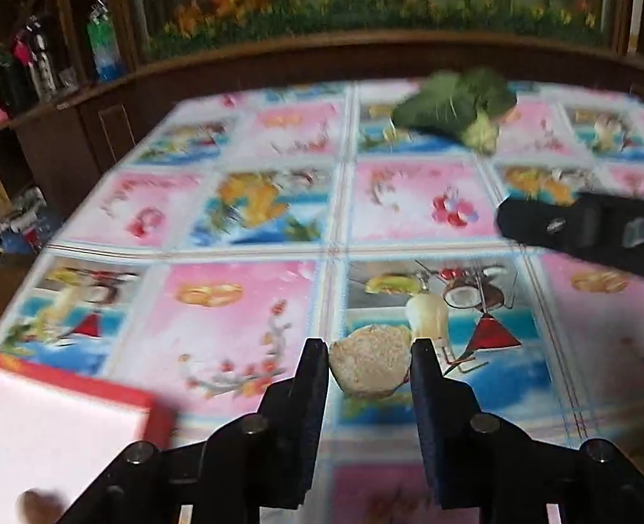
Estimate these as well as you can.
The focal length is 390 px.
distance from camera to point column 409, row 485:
16 centimeters
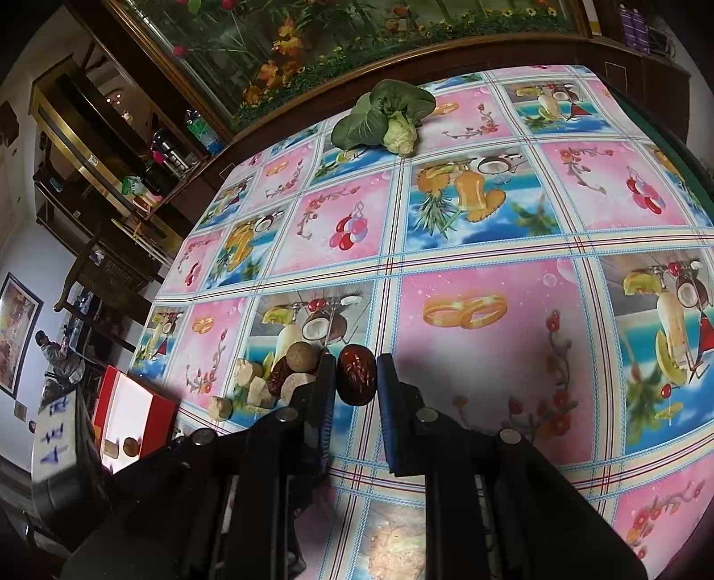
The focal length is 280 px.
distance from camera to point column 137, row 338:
242 centimeters
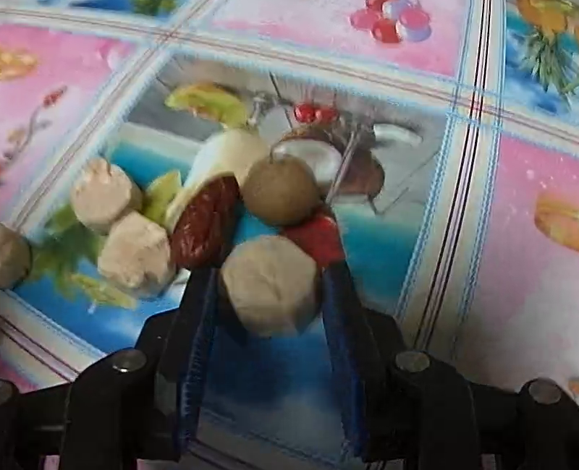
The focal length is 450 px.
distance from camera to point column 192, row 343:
9 centimeters
